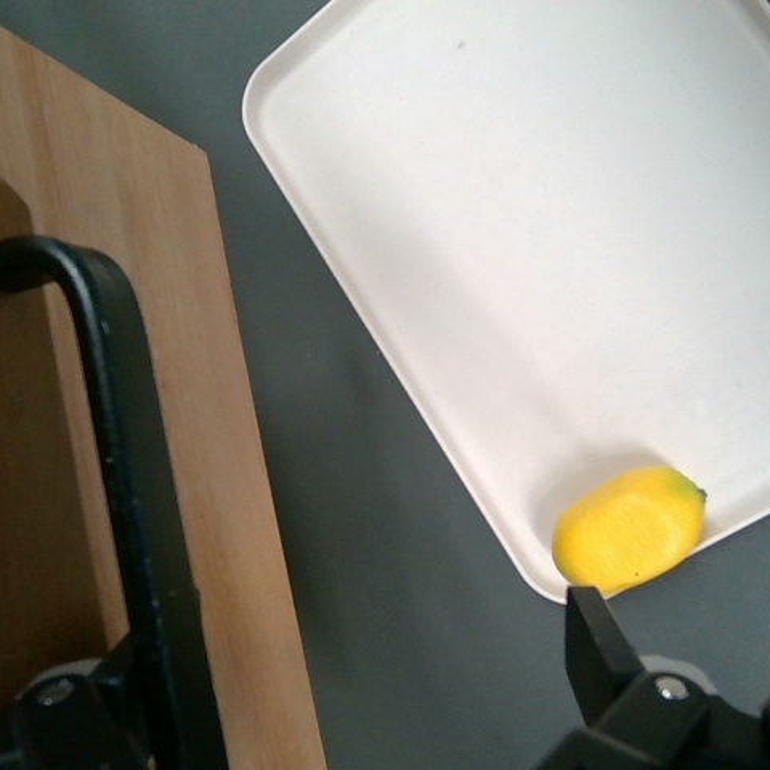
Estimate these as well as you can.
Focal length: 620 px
the yellow fruit @ (636, 528) width, estimated (cm): 5.1
the yellow fruit @ (636, 528) len (cm): 8.1
the yellow fruit @ (636, 528)-the handle @ (172, 666) closer to camera: handle
